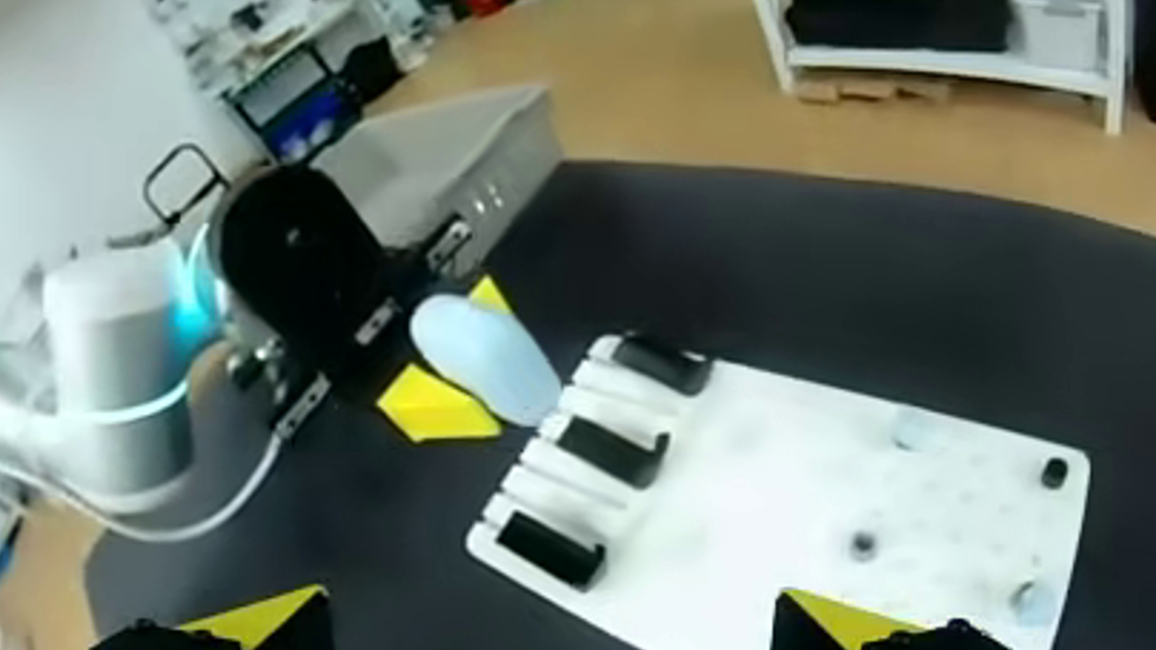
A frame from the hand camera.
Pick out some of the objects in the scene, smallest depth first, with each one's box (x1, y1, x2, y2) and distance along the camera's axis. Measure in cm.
- black clip: [498, 510, 607, 590]; 28.2 cm
- black clip: [555, 418, 670, 490]; 30.5 cm
- black clip: [612, 335, 712, 398]; 33.6 cm
- white storage box: [315, 86, 561, 272]; 47.2 cm
- white metal shelf: [787, 46, 1110, 97]; 129.9 cm

